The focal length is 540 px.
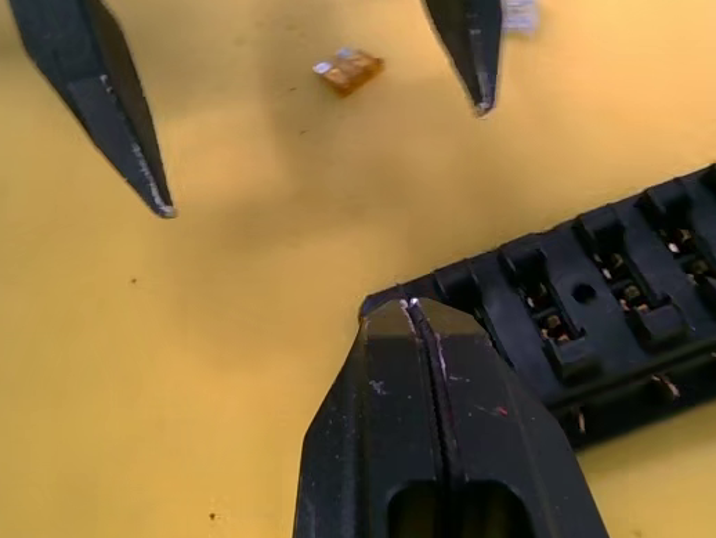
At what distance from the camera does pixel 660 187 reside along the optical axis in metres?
0.116

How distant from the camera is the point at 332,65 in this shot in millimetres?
181

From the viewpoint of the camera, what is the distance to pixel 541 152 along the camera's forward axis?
156 millimetres

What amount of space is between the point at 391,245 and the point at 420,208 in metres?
0.014

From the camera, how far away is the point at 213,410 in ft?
0.436

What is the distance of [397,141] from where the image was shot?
0.165 meters

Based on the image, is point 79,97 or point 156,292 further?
point 156,292

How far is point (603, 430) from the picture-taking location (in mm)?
112

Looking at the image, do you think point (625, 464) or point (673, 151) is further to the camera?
point (673, 151)

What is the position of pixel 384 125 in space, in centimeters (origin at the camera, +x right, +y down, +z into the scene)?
(0.9, -4.5, 16.9)

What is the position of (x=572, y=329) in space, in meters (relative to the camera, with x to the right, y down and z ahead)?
(0.045, 0.013, 0.111)

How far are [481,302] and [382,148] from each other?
0.212ft

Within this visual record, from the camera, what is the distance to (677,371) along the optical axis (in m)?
0.108

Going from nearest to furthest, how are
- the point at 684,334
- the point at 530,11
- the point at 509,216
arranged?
the point at 684,334
the point at 509,216
the point at 530,11

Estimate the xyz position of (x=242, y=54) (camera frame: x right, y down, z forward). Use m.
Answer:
(-0.041, -0.077, 0.192)

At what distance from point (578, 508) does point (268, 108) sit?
0.155 meters

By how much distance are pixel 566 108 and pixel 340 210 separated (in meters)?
0.076

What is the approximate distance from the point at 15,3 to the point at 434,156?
0.108 metres

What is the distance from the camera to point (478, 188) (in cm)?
15.3

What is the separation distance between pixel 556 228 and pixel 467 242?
1.09 inches

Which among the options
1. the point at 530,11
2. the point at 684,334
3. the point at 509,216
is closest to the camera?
the point at 684,334

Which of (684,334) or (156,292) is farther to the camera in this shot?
(156,292)

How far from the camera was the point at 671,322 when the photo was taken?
0.103 metres
